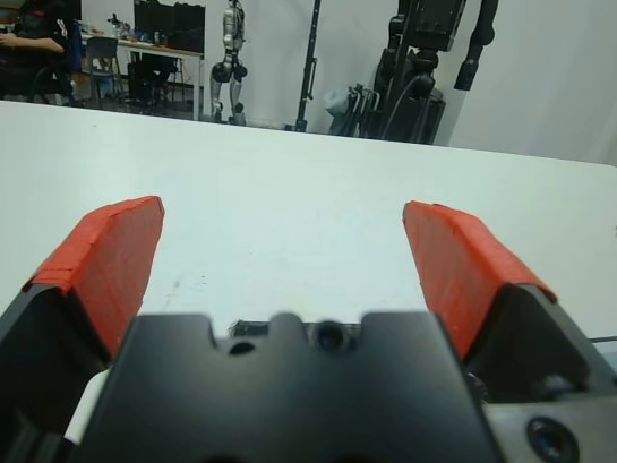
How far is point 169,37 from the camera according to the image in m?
3.066

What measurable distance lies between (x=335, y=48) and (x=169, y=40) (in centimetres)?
152.6

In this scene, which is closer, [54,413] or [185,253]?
[54,413]

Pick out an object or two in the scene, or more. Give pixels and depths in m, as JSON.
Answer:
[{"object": "person", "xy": [30, 22], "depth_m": 2.092}]

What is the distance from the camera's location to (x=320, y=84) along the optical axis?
301.7 cm

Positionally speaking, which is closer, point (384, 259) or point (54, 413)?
point (54, 413)

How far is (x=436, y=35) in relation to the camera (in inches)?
70.55

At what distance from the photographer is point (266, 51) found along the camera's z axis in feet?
9.514

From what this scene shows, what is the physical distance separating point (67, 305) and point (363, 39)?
3.255m

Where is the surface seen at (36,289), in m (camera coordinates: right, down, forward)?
(-0.057, 0.012, 0.067)

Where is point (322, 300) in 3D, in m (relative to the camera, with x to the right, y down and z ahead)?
(0.010, 0.051, 0.250)

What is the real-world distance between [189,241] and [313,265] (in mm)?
116

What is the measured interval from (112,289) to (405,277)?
24.8 centimetres

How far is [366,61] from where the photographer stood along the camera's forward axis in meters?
2.934

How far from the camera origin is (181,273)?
0.858 ft

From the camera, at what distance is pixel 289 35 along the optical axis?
9.327 feet

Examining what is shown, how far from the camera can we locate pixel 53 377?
0.069 metres
